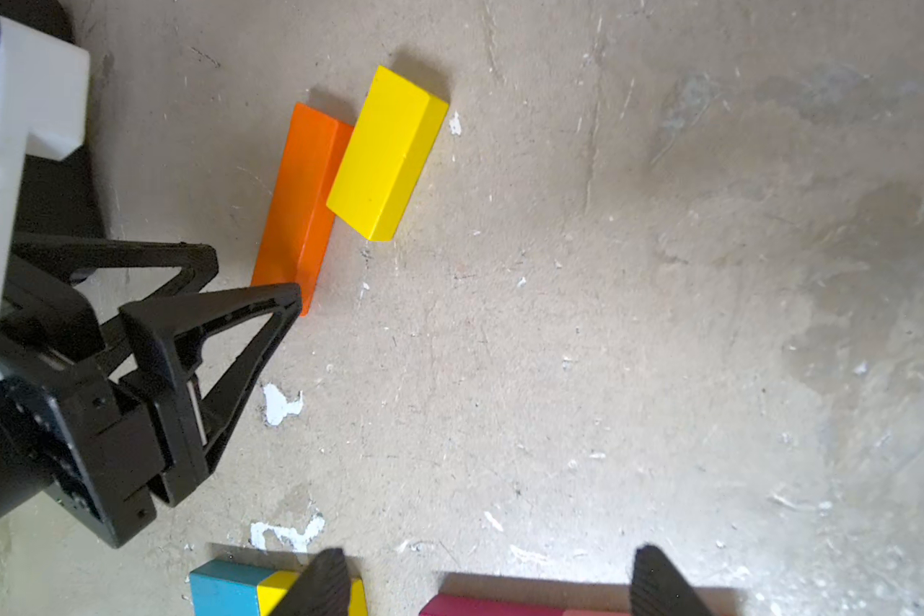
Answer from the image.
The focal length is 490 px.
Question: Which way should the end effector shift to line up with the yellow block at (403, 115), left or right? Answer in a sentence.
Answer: Measured against the claw, the yellow block at (403, 115) lies left.

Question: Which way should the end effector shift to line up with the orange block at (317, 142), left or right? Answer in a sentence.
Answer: Measured against the claw, the orange block at (317, 142) lies left.

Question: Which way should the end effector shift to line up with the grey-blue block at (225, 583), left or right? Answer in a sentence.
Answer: Measured against the claw, the grey-blue block at (225, 583) lies left.

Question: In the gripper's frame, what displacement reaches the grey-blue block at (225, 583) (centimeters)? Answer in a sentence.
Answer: The TCP reaches the grey-blue block at (225, 583) after a tool-frame translation of 14.0 cm left, 15.8 cm down and 10.7 cm forward.

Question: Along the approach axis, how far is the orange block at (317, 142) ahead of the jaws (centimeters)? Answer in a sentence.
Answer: Looking down the gripper's axis, the fingertips are behind the orange block at (317, 142) by 15.9 cm.

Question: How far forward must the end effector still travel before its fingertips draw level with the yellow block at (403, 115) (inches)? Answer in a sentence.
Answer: In the pointing direction, the distance still to close between the jaws and the yellow block at (403, 115) is 5.5 in.

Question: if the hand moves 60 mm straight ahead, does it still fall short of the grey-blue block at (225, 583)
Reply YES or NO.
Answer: YES

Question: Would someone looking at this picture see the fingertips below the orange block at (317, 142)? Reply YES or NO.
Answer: YES.

